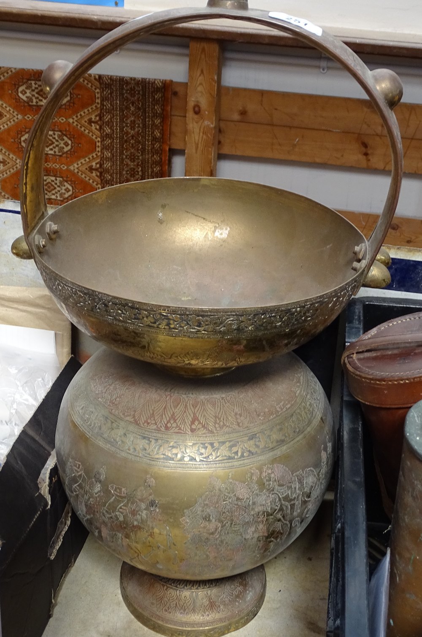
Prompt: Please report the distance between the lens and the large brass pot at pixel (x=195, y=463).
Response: Around 0.995 metres

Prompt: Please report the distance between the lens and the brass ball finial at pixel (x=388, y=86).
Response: Around 0.932 metres

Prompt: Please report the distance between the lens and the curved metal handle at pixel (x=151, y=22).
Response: Around 0.912 metres

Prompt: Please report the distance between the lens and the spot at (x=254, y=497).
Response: Around 1.007 metres

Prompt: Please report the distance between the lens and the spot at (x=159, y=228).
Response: Around 1.184 metres

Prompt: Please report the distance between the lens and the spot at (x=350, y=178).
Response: Around 1.312 metres

